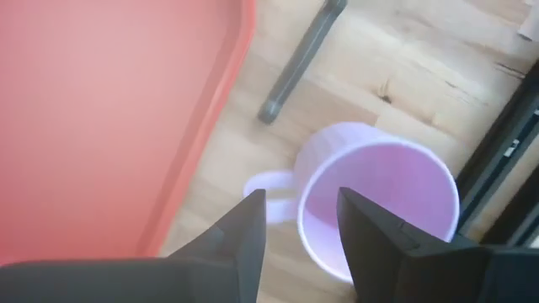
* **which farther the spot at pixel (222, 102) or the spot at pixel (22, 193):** The spot at pixel (22, 193).
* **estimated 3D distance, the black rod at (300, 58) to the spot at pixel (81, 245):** 252 millimeters.
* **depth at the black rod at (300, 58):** 195 millimeters.
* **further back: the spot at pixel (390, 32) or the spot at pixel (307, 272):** The spot at pixel (307, 272).
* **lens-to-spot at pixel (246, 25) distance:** 181 millimeters.
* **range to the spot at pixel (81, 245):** 247 millimeters.
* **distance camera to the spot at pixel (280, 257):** 249 millimeters.
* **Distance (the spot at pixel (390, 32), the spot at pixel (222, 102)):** 136 millimeters.
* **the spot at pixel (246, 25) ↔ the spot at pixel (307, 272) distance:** 215 millimeters.
